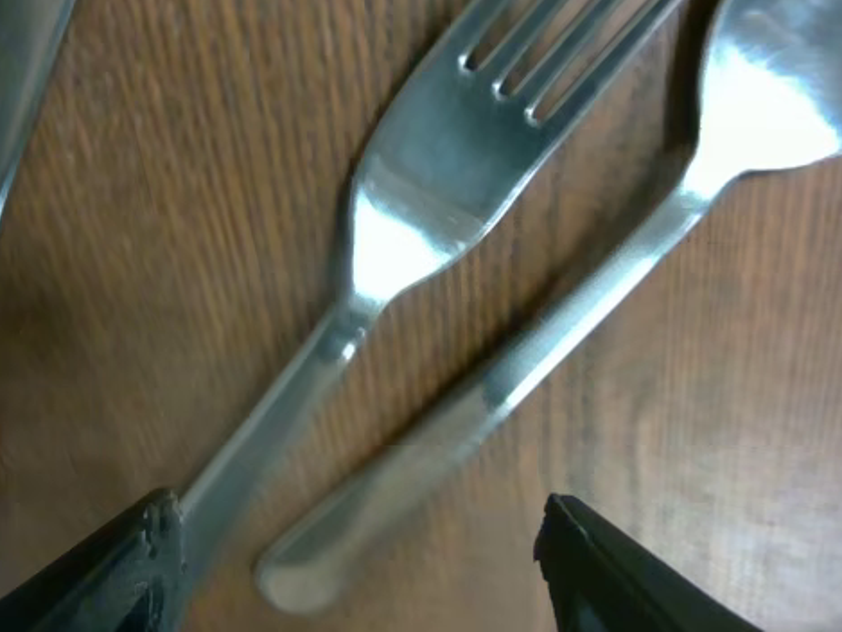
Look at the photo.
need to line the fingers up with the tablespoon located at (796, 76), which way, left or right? right
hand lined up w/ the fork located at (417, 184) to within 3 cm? no
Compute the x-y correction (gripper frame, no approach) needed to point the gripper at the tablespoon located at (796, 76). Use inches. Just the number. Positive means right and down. (2.8, -2.6)
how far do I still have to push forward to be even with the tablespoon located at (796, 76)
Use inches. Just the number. 1.1
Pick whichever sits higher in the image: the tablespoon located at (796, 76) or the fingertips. the tablespoon located at (796, 76)
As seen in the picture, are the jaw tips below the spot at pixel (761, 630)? no
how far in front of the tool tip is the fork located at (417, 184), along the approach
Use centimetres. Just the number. 2.7
